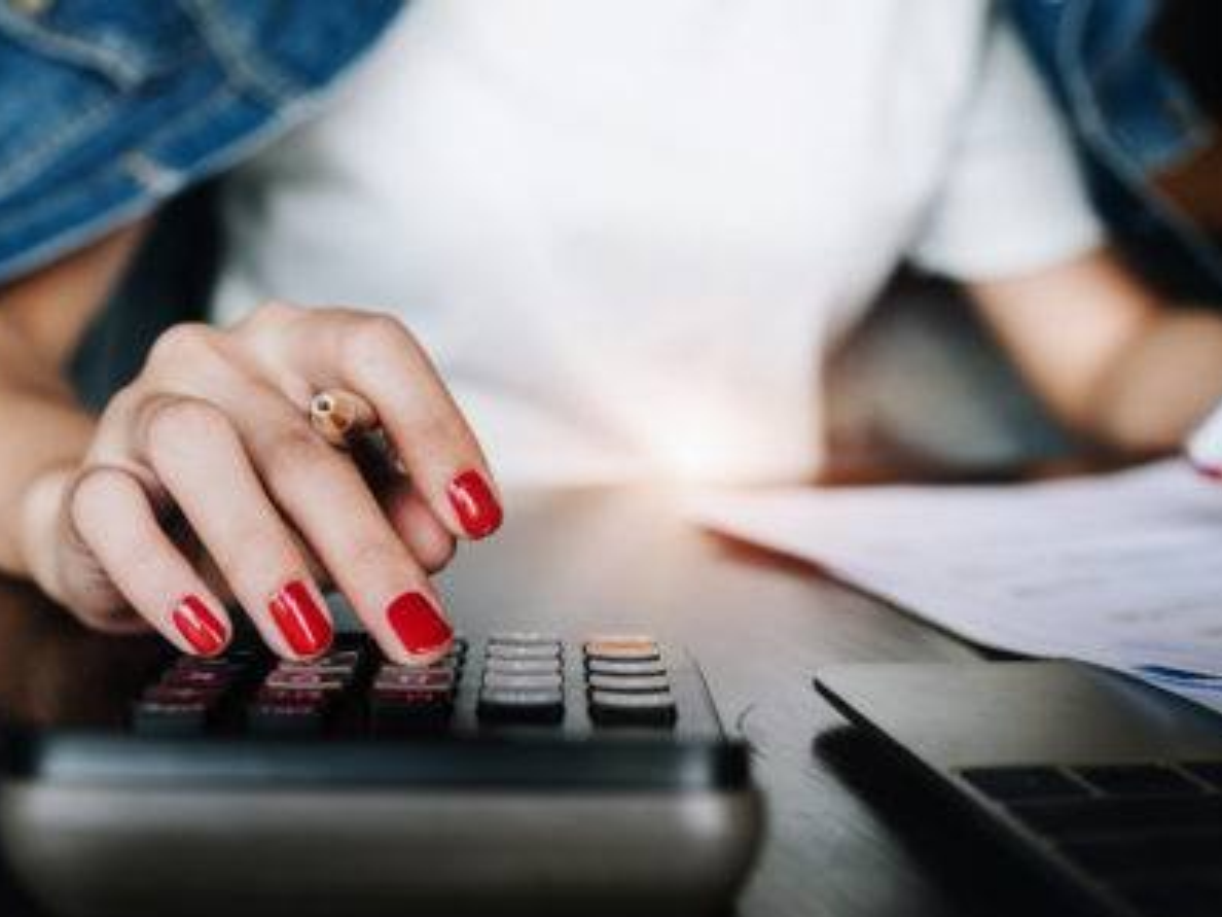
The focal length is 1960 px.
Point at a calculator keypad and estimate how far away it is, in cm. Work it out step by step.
Pixel: (421, 693)
Edges: (137, 705), (674, 680)
Size in the image = √((674 − 137)² + (705 − 680)²) = 538 px
Physical size ≈ 10.5 cm
Depth = focal length × physical size / size in the image = 1960 × 10.5 / 538 = 38.3 cm
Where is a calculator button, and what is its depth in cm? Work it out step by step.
Pixel: (519, 705)
Edges: (479, 705), (563, 708)
Size in the image = √((563 − 479)² + (708 − 705)²) = 84 px
Physical size ≈ 1.6 cm
Depth = focal length × physical size / size in the image = 1960 × 1.6 / 84 = 37.3 cm
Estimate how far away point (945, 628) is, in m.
0.52
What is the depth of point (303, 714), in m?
0.36
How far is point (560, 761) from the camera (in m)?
0.33
